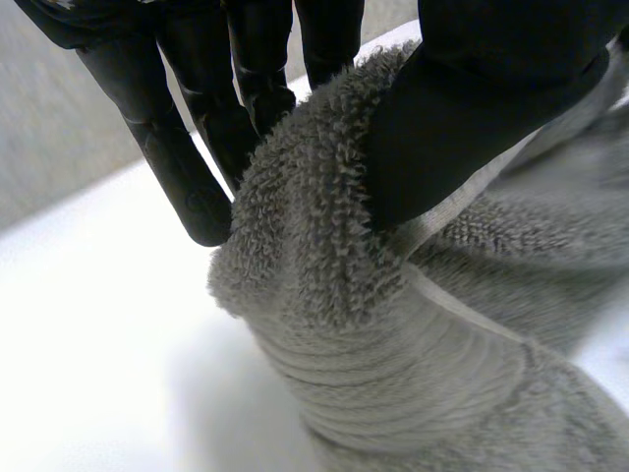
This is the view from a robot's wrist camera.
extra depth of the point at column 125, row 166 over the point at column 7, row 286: 0.203 meters
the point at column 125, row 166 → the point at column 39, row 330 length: 0.350 meters
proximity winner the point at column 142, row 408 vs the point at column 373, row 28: the point at column 142, row 408
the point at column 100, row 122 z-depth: 0.592 meters
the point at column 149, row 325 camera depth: 0.343 meters
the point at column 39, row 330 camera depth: 0.357 meters
